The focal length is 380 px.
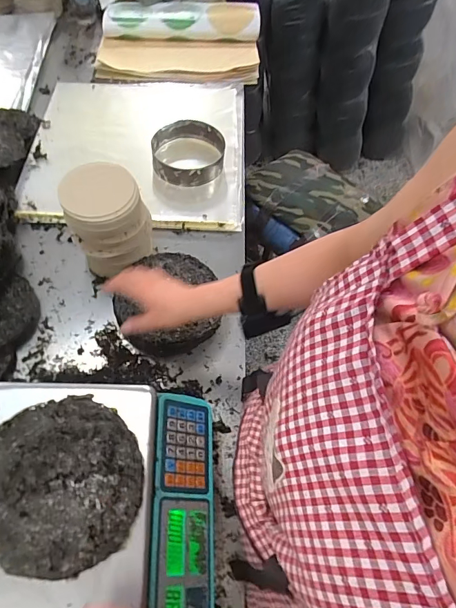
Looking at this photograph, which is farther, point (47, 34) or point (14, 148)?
point (47, 34)

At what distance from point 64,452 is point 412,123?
1.96 meters

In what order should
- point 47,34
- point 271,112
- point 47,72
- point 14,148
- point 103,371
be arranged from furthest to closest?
1. point 271,112
2. point 47,34
3. point 47,72
4. point 14,148
5. point 103,371

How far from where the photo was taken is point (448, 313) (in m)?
0.20

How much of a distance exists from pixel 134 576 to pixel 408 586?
0.35 metres

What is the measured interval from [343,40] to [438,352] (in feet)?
5.05

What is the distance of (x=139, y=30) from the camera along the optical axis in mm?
1182

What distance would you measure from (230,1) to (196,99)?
15.44 inches

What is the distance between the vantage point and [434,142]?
1888 mm

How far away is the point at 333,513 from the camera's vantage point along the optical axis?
23.5 centimetres

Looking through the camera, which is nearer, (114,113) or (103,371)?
(103,371)

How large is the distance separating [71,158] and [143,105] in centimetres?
27.0

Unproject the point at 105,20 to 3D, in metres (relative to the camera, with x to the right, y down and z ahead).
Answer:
(-0.393, -0.897, 1.178)

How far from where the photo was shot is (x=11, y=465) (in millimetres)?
442

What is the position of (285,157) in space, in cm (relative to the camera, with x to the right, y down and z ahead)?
(16.4, -44.3, 120.4)

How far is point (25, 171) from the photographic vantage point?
897 mm

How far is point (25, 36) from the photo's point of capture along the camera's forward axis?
4.027ft

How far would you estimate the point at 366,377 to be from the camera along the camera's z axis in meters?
0.24

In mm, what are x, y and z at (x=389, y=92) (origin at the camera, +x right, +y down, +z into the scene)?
(604, -816, 1592)

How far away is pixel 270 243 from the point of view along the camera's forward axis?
3.854ft

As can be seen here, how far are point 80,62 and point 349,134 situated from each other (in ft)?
3.48

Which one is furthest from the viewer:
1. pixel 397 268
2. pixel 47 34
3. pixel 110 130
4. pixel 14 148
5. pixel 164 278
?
pixel 47 34

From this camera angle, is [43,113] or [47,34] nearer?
[43,113]
